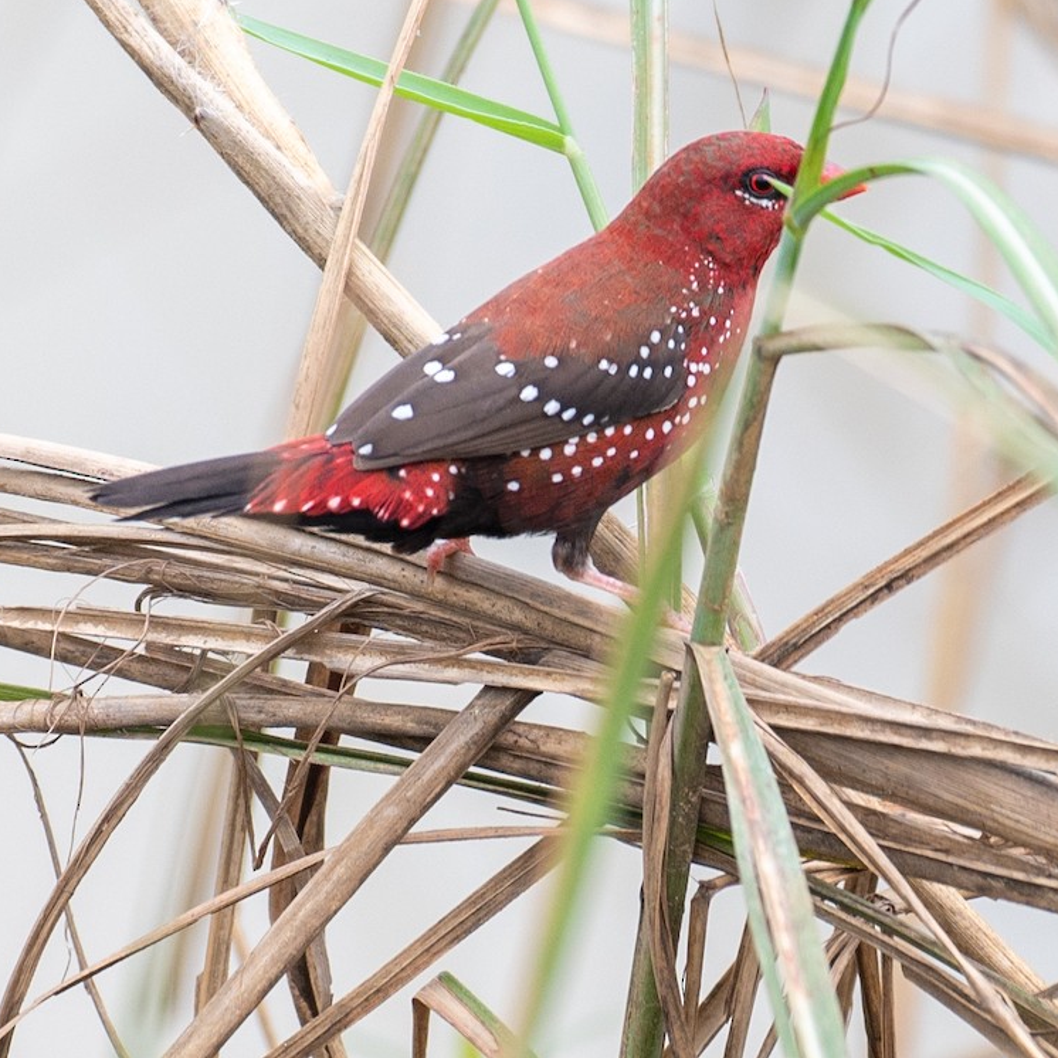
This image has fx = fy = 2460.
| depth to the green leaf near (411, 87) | 0.306 m. |
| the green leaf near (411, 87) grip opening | 0.004 m. |
